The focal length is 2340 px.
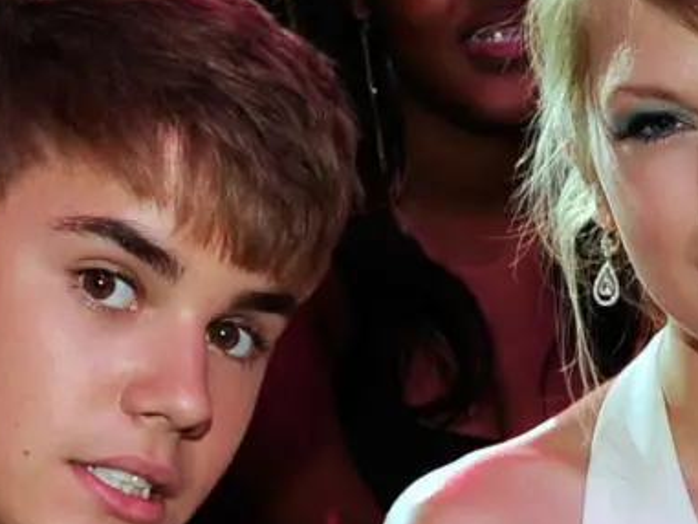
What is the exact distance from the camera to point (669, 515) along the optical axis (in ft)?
6.59

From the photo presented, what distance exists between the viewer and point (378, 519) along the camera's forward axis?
8.89 feet

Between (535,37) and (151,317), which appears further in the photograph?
(535,37)

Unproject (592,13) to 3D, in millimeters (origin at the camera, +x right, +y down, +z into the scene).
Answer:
(203, -207, 1975)

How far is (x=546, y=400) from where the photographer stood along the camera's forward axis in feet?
9.45

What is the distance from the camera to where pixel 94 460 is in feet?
4.93

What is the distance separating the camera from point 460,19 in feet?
9.67

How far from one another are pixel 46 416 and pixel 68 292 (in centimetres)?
8

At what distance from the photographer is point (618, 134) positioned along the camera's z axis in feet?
6.36

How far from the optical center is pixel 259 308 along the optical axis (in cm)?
159

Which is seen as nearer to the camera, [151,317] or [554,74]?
[151,317]

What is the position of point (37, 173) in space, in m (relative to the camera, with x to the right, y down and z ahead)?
(-0.21, -0.06, 1.54)

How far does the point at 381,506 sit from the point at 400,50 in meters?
0.62

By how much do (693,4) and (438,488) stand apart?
1.50 feet

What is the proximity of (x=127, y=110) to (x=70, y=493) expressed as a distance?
0.25 meters

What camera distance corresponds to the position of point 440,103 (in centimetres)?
297

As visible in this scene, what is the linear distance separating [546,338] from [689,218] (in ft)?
3.39

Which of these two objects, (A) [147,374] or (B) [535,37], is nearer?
(A) [147,374]

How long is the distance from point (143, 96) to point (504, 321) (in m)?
1.40

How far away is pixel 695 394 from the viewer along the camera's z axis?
80.5 inches

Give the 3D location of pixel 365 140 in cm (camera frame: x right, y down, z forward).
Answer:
(2, -15, 298)
